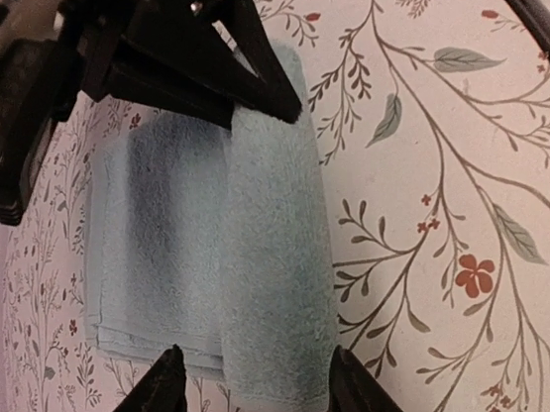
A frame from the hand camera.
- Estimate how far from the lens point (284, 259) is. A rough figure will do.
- 118 mm, roughly.
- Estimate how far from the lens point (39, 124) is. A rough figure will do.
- 70 mm, roughly.
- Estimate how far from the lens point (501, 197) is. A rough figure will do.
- 110 mm, roughly.
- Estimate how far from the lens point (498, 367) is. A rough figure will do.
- 96 mm, roughly.
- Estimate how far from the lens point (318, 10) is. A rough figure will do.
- 182 mm, roughly.
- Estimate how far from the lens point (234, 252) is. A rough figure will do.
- 122 mm, roughly.
